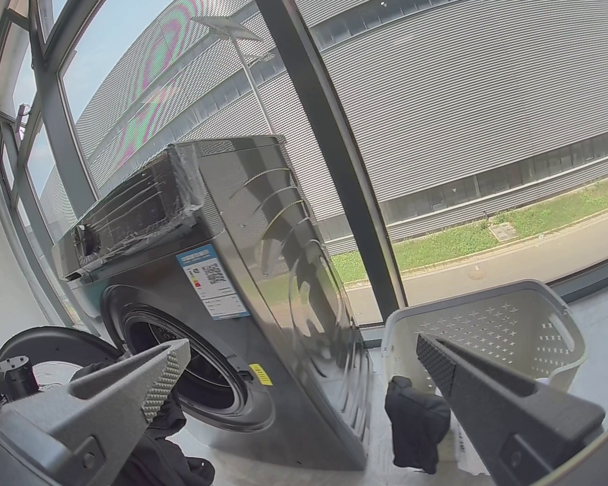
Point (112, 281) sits 29.1cm from the camera.
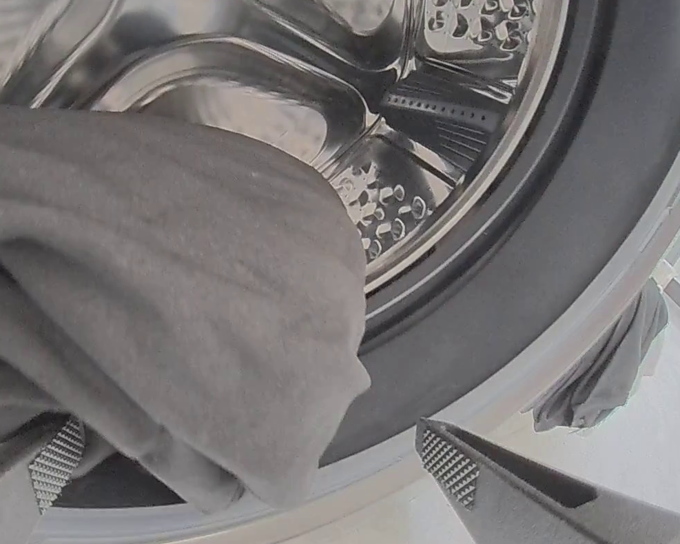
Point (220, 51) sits 24.7cm from the camera.
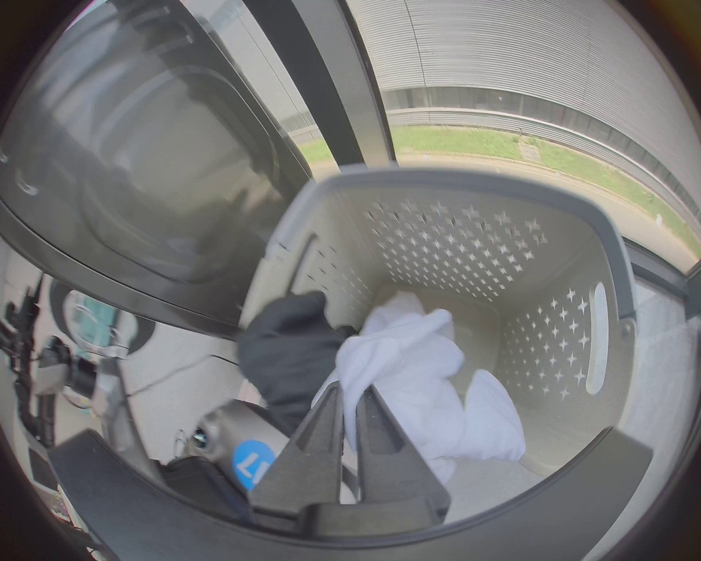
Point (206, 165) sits 21.0cm from the camera.
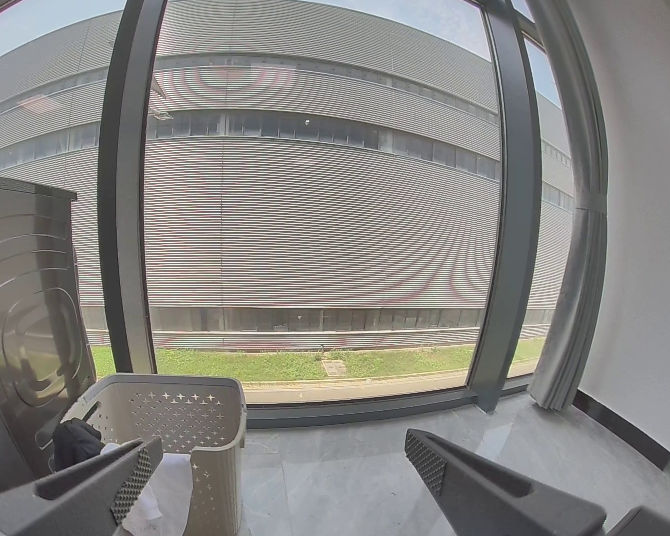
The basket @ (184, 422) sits 50.8cm from the camera.
